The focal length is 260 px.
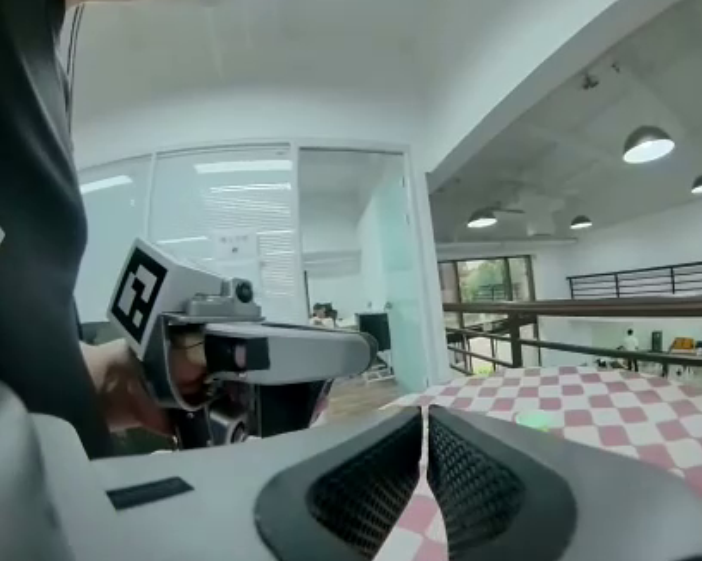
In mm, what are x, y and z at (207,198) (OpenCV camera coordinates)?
(-1037, -559, 1783)

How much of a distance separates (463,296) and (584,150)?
4009mm

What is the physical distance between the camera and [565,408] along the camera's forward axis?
49.0 cm

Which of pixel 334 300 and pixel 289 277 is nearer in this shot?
pixel 289 277

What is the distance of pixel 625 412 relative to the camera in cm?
35.7

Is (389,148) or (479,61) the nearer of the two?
(479,61)

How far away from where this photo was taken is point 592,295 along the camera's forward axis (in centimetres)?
480.7

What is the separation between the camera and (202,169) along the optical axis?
70.22 inches

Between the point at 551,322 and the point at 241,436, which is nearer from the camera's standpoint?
the point at 241,436

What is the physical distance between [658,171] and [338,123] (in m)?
6.22

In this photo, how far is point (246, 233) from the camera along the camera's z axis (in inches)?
71.65

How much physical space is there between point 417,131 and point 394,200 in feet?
2.17

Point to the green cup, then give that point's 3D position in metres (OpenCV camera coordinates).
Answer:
(537, 420), at (0.363, 0.299, 0.398)

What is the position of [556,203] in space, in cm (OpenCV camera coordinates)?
(400.7, -158.1, 393.7)

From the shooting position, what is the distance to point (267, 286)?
1.82 metres

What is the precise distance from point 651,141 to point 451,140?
5.994ft

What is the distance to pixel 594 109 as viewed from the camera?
6.987 feet

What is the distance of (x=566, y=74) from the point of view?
0.79 metres
